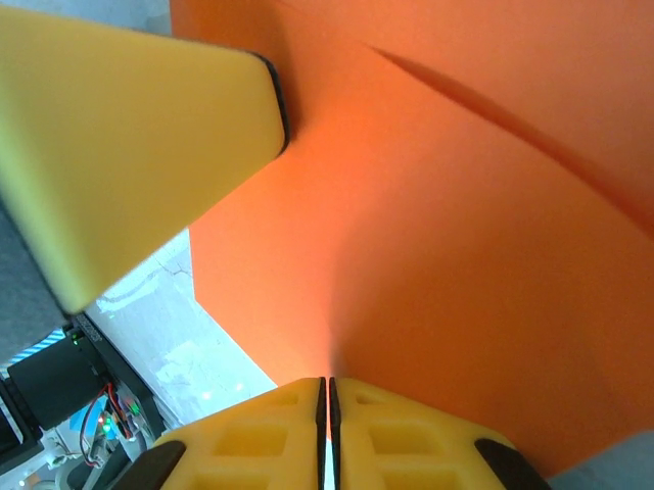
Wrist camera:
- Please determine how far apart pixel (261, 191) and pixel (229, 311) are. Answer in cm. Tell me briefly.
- Straight-line distance, pixel (261, 191) to pixel (229, 311): 5.2 centimetres.
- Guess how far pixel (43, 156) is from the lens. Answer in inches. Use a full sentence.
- Pixel (43, 156) is at a depth of 1.6 inches.
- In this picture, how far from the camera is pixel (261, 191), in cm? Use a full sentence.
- Relative to the camera, pixel (261, 191) sits at a depth of 8.2 centimetres.
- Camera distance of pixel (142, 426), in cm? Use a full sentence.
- From where the picture was taken, pixel (142, 426) is about 32.9 centimetres away.
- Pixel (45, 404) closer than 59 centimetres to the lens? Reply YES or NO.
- YES.
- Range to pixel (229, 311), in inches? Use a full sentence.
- The depth of pixel (229, 311) is 4.7 inches.
